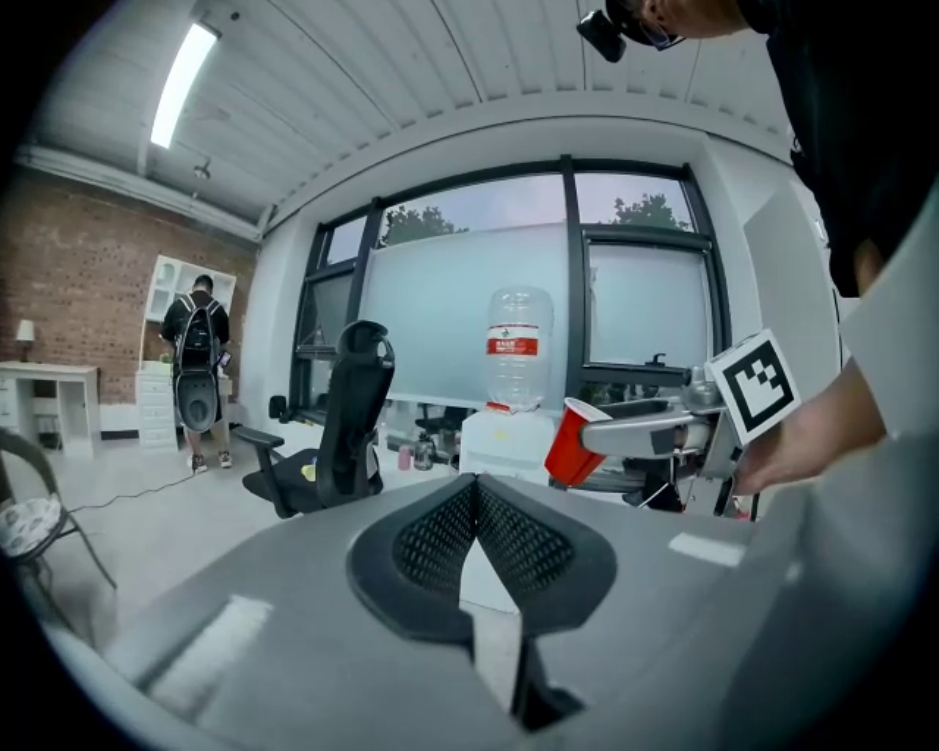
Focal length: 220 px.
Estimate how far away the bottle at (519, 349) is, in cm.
73.1
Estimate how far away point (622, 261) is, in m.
1.040
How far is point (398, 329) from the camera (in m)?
1.554
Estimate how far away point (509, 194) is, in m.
1.303
